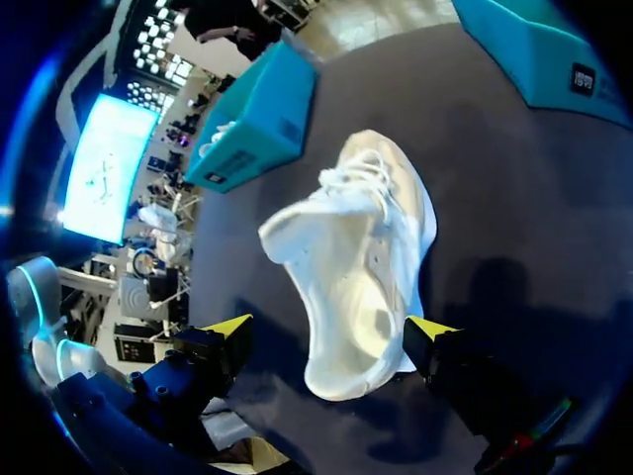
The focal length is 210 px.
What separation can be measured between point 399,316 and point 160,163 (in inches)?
239.99

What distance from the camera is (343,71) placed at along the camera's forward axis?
1.174 feet

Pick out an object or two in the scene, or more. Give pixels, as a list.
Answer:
- white shoe (362,276)

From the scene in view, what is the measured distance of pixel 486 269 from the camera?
0.170 meters

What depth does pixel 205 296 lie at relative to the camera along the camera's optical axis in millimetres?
559

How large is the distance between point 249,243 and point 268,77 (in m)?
0.351

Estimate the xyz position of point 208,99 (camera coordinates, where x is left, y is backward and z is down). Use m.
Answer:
(3.823, -4.520, -4.502)

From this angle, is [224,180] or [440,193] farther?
[224,180]

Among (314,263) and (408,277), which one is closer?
(408,277)

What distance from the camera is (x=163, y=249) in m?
1.956

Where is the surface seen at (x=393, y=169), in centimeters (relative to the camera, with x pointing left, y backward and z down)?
(-6.2, -19.1, -7.3)

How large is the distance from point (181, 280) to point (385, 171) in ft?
8.973

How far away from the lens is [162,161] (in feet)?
12.483

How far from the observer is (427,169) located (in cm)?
22.6

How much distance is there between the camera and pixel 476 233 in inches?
7.16

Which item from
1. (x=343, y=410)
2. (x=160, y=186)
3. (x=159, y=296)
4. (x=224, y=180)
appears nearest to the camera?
(x=343, y=410)

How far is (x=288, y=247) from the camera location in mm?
147

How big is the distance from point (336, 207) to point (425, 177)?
17.6cm
